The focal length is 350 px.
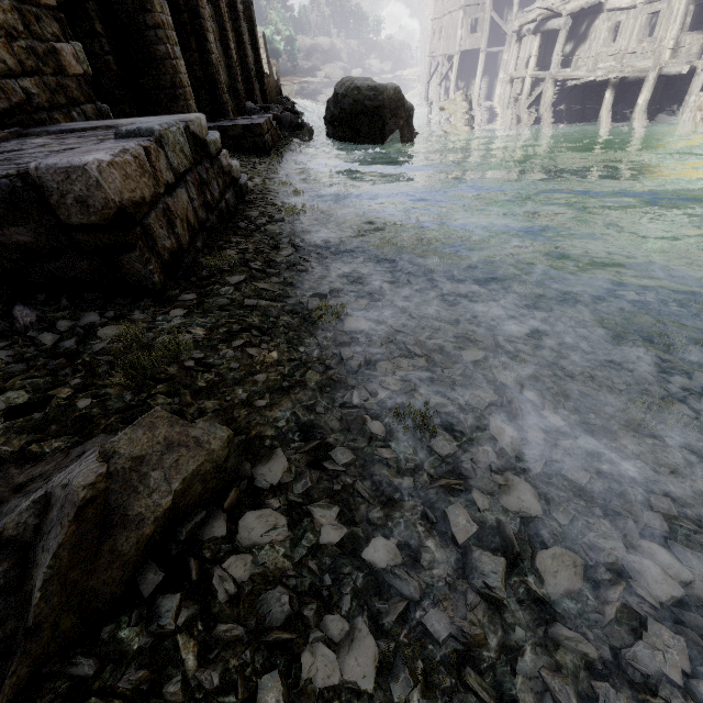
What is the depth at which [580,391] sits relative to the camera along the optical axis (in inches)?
116

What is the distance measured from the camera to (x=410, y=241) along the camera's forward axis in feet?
19.7

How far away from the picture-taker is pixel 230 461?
1.86 m

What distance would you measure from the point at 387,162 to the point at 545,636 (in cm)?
1607

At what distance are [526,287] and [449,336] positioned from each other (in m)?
2.00

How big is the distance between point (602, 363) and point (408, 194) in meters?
7.88

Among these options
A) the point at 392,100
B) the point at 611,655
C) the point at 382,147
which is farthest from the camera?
the point at 392,100

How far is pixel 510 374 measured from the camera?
2.97 meters

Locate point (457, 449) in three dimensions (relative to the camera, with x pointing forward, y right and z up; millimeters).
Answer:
(2270, 684, -635)

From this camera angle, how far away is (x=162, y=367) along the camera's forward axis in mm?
2518

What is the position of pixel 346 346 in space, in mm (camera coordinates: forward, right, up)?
(3137, -44, 44)

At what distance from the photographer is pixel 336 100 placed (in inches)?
977

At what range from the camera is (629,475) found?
2.25m

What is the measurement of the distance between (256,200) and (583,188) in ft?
29.9

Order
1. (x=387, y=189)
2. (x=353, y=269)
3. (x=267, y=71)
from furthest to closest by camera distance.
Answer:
1. (x=267, y=71)
2. (x=387, y=189)
3. (x=353, y=269)

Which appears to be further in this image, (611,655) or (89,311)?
(89,311)

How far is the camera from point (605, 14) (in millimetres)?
18875

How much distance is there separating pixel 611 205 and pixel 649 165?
547cm

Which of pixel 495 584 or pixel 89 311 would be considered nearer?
pixel 495 584

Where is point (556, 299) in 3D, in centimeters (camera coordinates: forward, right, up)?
(453, 264, 67)

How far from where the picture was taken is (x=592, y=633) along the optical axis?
1481 mm

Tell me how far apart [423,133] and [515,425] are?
26612 mm

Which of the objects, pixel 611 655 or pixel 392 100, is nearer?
pixel 611 655
